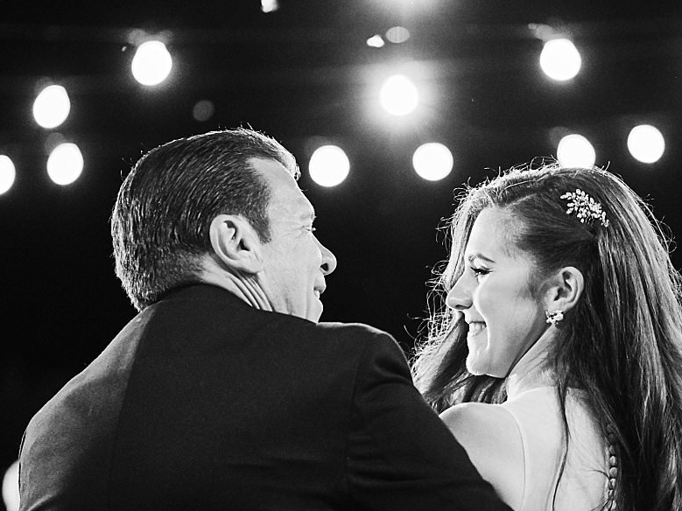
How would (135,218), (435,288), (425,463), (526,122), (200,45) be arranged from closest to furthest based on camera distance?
(425,463) → (135,218) → (435,288) → (526,122) → (200,45)

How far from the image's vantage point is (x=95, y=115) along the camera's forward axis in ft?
9.62

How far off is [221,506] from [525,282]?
61cm

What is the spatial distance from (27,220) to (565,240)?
155 cm

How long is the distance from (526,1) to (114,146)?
3.45ft

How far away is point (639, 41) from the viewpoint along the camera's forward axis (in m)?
3.04

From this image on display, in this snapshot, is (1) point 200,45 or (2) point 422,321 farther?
(1) point 200,45

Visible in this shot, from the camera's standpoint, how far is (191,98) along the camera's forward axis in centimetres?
293

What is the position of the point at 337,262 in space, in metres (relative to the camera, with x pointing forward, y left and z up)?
(2.10, 0.01, -0.01)

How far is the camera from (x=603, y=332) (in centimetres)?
178

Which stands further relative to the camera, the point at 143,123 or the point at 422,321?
the point at 143,123

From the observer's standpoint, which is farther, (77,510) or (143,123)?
(143,123)

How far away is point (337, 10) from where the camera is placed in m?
3.10

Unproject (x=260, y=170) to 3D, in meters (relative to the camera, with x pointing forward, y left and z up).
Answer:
(1.64, 0.10, 0.11)

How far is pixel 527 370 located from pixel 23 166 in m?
1.70

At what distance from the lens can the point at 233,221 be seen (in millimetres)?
1607

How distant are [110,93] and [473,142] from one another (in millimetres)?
967

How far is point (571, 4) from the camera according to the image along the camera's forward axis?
10.3 feet

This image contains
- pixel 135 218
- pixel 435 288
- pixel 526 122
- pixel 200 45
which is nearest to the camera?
pixel 135 218

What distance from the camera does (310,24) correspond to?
3198 mm

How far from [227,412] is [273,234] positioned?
0.29m

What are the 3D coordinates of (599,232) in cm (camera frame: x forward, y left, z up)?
(181, -37, 3)

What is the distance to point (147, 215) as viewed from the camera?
5.34 feet
